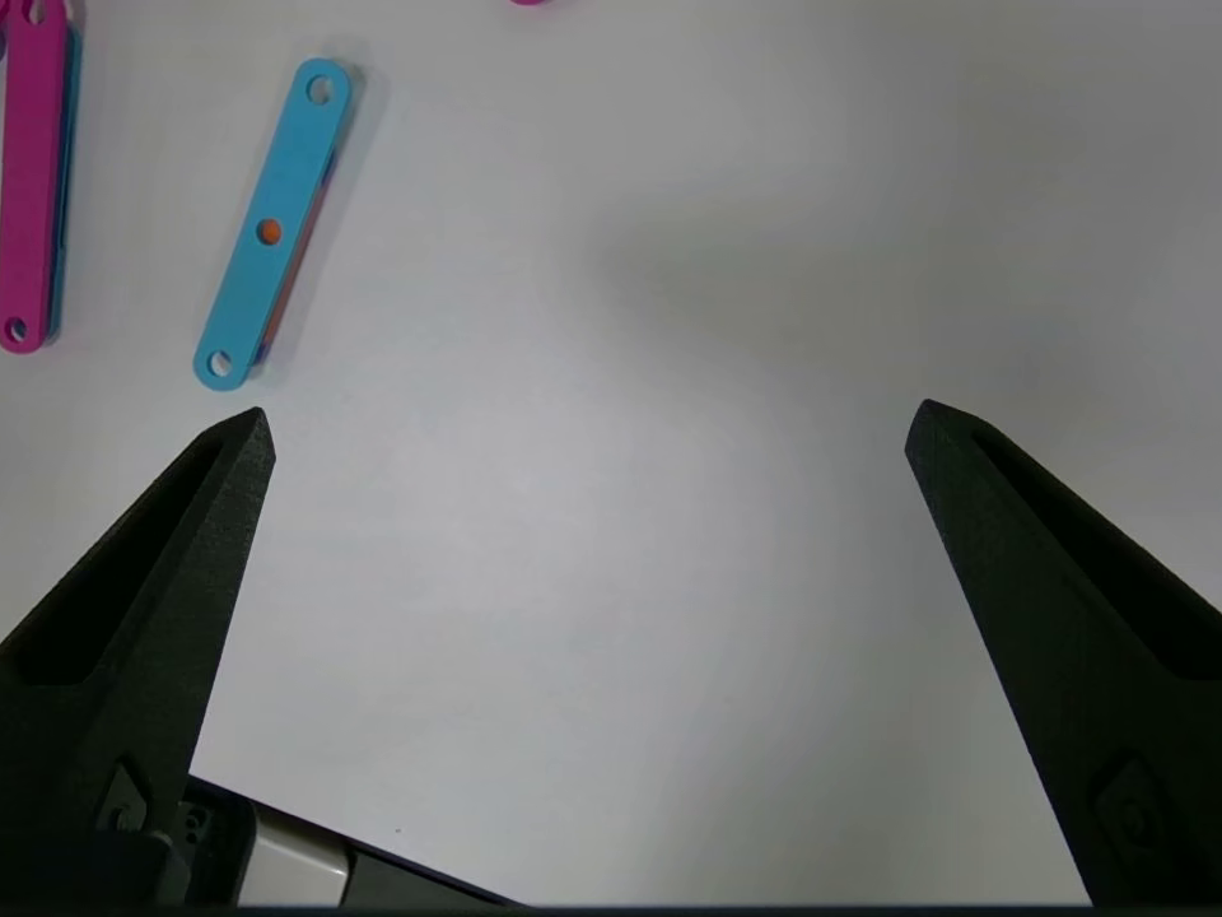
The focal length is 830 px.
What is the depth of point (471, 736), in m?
0.323
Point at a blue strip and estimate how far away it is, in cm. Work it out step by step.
Pixel: (308, 125)
Endpoints: (216, 389), (334, 61)
Size in pixels = √((334 − 216)² + (389 − 61)²) = 349 px
Physical size ≈ 11.9 cm
Distance from the camera = focal length × physical size ÷ size in pixels = 830 × 11.9 ÷ 349 = 28.3 cm
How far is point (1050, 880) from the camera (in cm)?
29.8
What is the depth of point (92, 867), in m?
0.063
